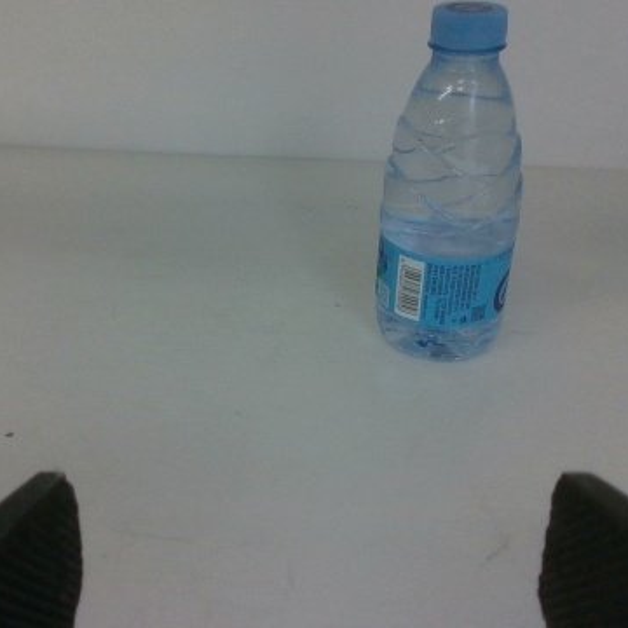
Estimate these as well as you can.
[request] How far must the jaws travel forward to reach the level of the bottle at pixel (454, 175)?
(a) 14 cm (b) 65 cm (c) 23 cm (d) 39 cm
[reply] (c)
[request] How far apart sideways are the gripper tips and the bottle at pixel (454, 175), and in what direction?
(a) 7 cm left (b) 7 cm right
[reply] (b)
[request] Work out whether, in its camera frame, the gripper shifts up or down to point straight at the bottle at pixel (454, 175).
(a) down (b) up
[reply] (b)
